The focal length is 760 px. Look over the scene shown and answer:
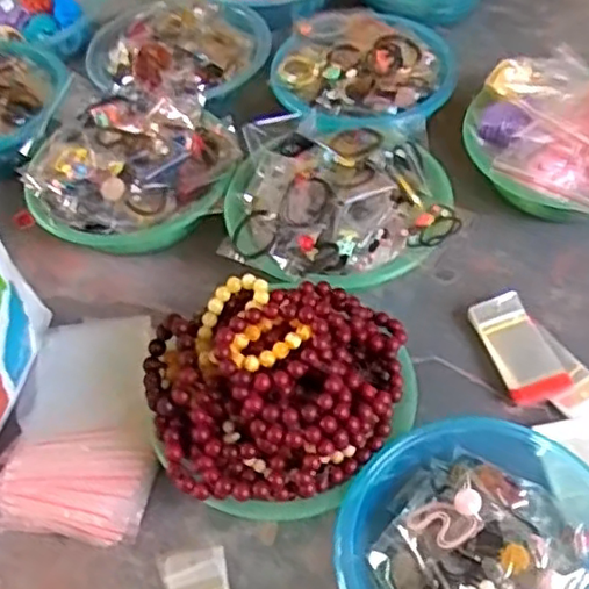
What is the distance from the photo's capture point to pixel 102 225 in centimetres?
82.6

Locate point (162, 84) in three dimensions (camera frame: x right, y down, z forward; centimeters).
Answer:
(-15.8, -24.9, 92.3)

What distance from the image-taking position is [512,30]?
1.116 m

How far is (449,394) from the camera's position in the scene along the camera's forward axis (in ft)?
2.436

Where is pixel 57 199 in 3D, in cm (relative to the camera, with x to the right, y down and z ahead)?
(-25.6, -10.2, 82.9)

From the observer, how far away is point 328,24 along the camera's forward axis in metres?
1.029

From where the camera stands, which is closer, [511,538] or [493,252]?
[511,538]

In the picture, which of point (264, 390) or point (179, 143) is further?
point (179, 143)

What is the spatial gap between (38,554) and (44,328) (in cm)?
24.4

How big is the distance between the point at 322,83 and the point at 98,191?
11.69 inches

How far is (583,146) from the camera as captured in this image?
81.0cm

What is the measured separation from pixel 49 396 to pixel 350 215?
0.358 metres

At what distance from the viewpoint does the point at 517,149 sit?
0.846m

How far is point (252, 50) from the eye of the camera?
3.361 feet

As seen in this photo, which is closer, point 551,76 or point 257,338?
point 257,338

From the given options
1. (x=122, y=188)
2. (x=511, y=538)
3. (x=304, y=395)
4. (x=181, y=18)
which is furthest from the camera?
(x=181, y=18)

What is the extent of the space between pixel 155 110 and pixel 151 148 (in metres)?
0.082

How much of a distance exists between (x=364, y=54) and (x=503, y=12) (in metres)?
0.315

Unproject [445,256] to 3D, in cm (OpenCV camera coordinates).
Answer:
(16.9, -4.2, 85.1)

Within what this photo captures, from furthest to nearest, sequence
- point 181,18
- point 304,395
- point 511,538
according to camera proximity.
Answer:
point 181,18 → point 304,395 → point 511,538

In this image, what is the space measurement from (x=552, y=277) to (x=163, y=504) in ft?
1.557

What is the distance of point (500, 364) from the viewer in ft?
2.463

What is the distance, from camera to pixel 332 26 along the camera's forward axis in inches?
40.10
